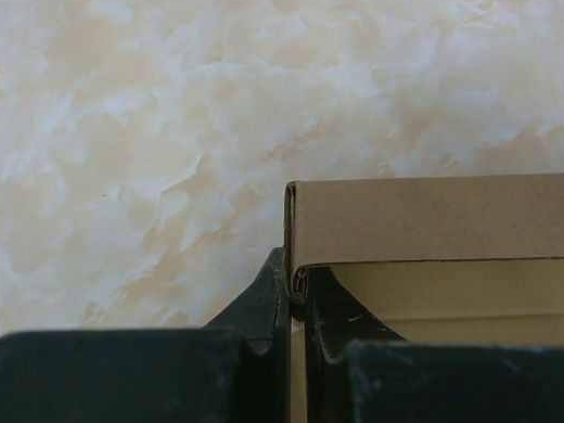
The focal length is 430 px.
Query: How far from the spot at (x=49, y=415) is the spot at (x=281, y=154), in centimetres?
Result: 16.7 centimetres
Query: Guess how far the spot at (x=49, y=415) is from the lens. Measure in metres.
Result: 0.031 metres
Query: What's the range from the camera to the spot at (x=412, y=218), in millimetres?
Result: 90 millimetres
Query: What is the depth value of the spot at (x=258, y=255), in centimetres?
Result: 18.0 centimetres
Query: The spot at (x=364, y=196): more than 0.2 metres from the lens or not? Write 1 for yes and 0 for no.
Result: 0
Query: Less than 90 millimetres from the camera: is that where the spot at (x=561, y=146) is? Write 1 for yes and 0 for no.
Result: 0
